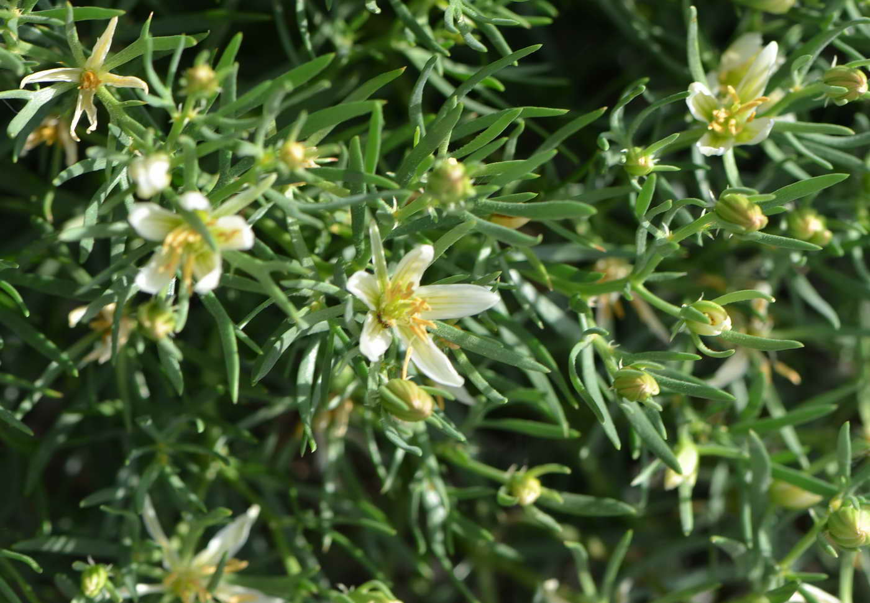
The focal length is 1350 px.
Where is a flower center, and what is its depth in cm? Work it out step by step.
Position in the image: (734, 114)
Opposite edges: (711, 130), (767, 97)
Size in pixels = √((767 − 711)² + (130 − 97)²) = 65 px
True size ≈ 1.3 cm
Depth = focal length × true size / size in pixels = 1350 × 1.3 / 65 = 27.0 cm
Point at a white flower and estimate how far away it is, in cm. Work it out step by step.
Position in the image: (411, 309)
Opposite edges: (370, 234), (462, 378)
Size in pixels = √((462 − 370)² + (378 − 234)²) = 171 px
True size ≈ 3.0 cm
Depth = focal length × true size / size in pixels = 1350 × 3.0 / 171 = 23.7 cm
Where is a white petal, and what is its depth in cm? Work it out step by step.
Position in the image: (455, 300)
Opposite edges: (417, 296), (498, 298)
Size in pixels = √((498 − 417)² + (298 − 296)²) = 81 px
True size ≈ 1.5 cm
Depth = focal length × true size / size in pixels = 1350 × 1.5 / 81 = 25.0 cm
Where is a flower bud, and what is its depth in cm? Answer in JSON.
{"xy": [406, 400], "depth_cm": 23.0}
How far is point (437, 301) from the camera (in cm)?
24.1
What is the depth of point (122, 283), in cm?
23.7
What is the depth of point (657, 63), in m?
0.340
